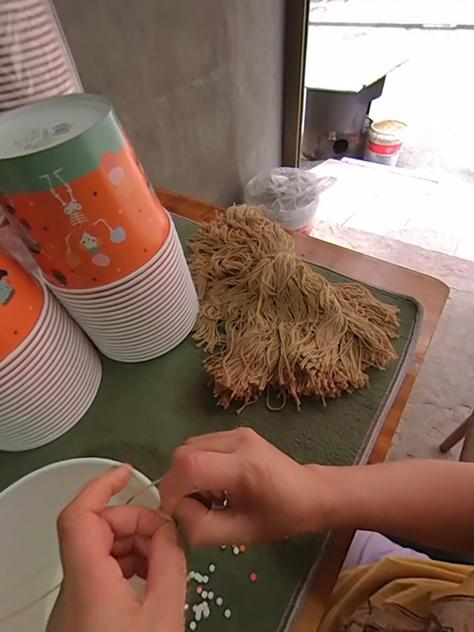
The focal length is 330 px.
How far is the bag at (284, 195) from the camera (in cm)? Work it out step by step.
Opposite edges: (247, 183), (313, 218)
True size ≈ 30.5 cm
Size in pixels = √((313 - 247)² + (218 - 183)²) = 75 px
Depth = focal length × true size / size in pixels = 330 × 30.5 / 75 = 134.2 cm
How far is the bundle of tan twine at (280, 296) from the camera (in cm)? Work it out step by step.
Opposite edges: (197, 319), (399, 319)
True size ≈ 30.1 cm
Size in pixels = 399 - 197 = 202 px
Depth = focal length × true size / size in pixels = 330 × 30.1 / 202 = 49.2 cm
